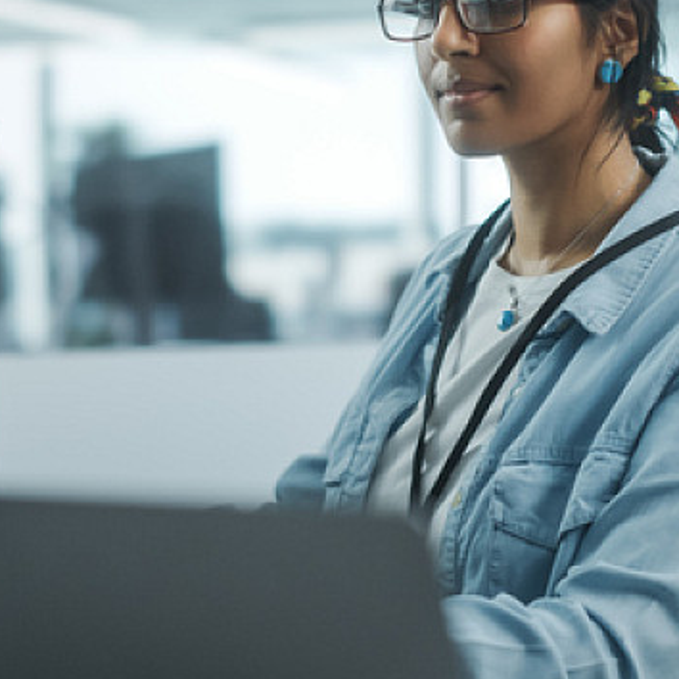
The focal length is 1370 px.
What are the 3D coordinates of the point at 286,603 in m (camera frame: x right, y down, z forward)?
(-0.01, 0.07, 0.38)

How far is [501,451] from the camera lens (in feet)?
3.93

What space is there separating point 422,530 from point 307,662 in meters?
0.06

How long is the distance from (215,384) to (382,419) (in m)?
1.13

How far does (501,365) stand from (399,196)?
6.72 ft

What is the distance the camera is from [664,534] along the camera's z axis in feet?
3.31

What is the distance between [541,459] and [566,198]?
31cm

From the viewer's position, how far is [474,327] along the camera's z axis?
141 centimetres

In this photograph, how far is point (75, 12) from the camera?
3052 millimetres

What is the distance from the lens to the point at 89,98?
295 cm

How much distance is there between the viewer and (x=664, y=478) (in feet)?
3.36

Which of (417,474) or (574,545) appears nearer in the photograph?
(574,545)

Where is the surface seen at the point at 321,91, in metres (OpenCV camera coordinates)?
(-0.04, -0.57, 3.17)

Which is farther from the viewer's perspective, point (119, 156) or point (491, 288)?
point (119, 156)

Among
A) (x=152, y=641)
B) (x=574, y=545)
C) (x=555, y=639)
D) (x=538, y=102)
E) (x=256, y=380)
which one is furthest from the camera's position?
(x=256, y=380)

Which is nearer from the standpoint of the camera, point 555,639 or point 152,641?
point 152,641

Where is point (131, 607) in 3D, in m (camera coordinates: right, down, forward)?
(-0.06, 0.08, 0.40)

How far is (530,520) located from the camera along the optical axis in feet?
3.75

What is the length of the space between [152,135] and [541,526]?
2.04 metres

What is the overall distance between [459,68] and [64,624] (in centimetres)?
97

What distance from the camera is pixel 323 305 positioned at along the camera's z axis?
3.48 m

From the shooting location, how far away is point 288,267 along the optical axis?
10.8 ft

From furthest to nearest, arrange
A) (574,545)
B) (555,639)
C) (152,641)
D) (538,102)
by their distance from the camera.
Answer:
(538,102) → (574,545) → (555,639) → (152,641)
